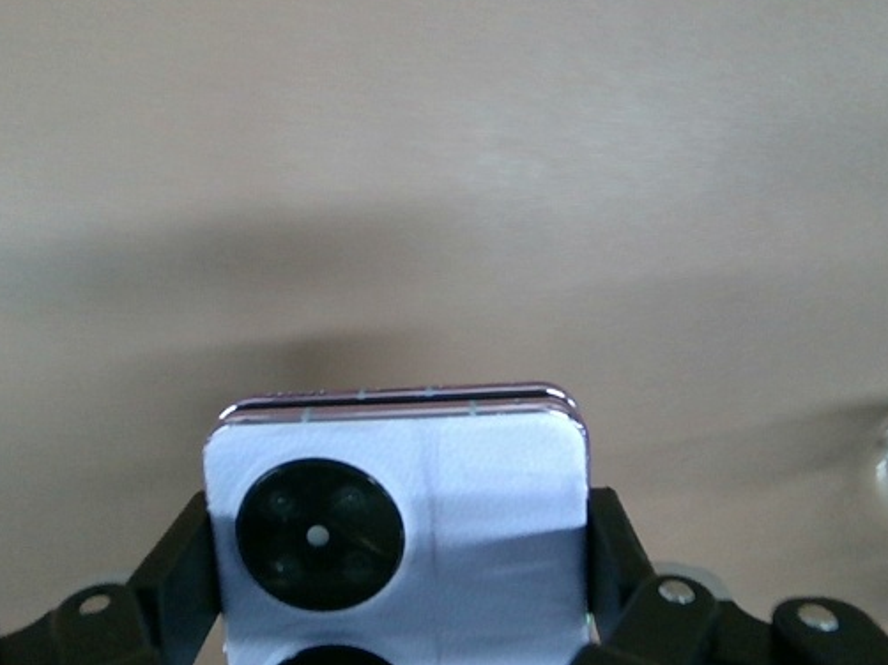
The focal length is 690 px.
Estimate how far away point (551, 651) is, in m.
0.132
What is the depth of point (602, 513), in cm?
13.7
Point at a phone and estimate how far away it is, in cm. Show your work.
Pixel: (398, 529)
Edges: (215, 535), (585, 531)
Span in pixels = √((585 - 215)² + (535 - 531)²) = 370 px
Real span ≈ 7.0 cm
Depth = focal length · real span / span in pixels = 690 · 7.0 / 370 = 13.1 cm
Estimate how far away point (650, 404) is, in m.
0.283
